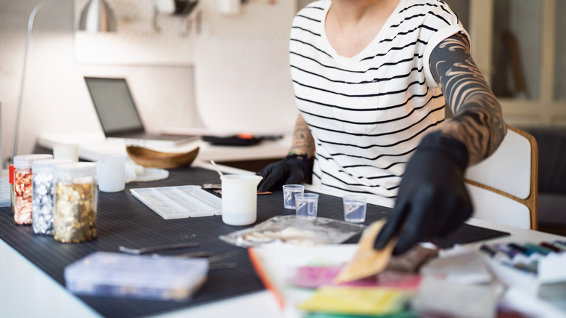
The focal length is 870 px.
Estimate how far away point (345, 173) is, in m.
1.82
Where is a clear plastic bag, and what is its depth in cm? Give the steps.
Pixel: (294, 231)
Endpoints: (220, 236), (363, 227)
Span in pixels = sqrt((363 - 220)^2 + (236 - 227)^2) = 143 px
Real span: about 20.9 cm
Distance from the camera = focal length * real span / span in pixels = 870 * 20.9 / 143 = 127.2 cm
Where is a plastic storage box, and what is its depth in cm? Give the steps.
Pixel: (136, 276)
Endpoints: (64, 275), (205, 278)
Span in pixels = sqrt((205 - 64)^2 + (278 - 275)^2) = 141 px
Real span: about 16.6 cm
Distance from the camera = focal length * real span / span in pixels = 870 * 16.6 / 141 = 102.4 cm
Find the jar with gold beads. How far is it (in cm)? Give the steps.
Pixel: (75, 202)
Endpoints: (74, 242), (77, 162)
Span in pixels = sqrt((77 - 74)^2 + (242 - 162)^2) = 80 px
Real span: about 11.1 cm
Distance from the camera = focal length * real span / span in pixels = 870 * 11.1 / 80 = 120.7 cm
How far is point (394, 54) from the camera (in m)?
1.65
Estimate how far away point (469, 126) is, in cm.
112.0
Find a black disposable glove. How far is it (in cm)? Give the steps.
Pixel: (429, 195)
Endpoints: (400, 253), (456, 140)
Span in pixels = sqrt((456 - 400)^2 + (253 - 140)^2) = 126 px
Real span: about 14.6 cm
Distance from the camera = focal length * real span / span in pixels = 870 * 14.6 / 126 = 100.8 cm
